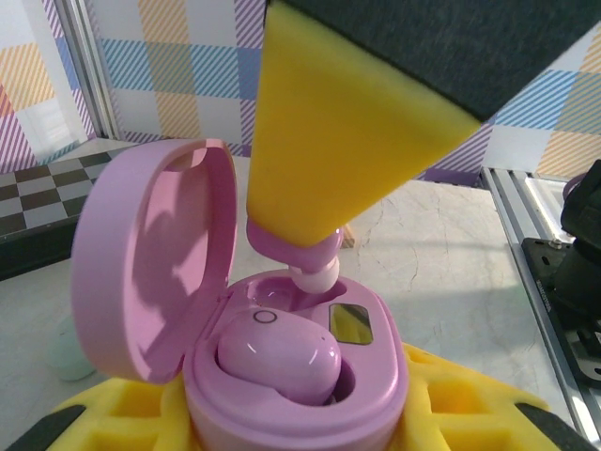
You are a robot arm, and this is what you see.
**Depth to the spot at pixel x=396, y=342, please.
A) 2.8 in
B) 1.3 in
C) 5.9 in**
A) 2.8 in

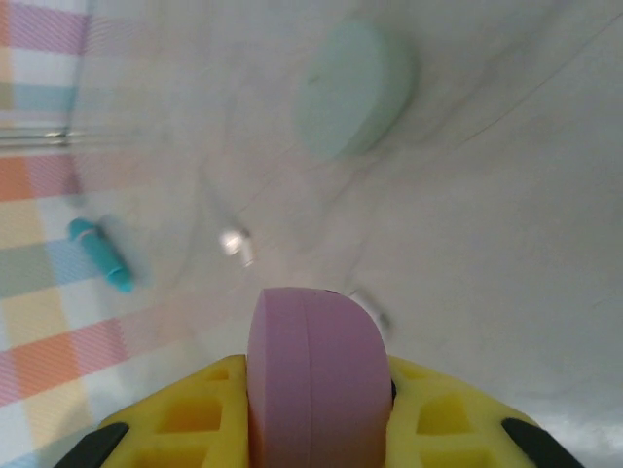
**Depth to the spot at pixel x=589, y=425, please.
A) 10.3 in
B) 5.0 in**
B) 5.0 in

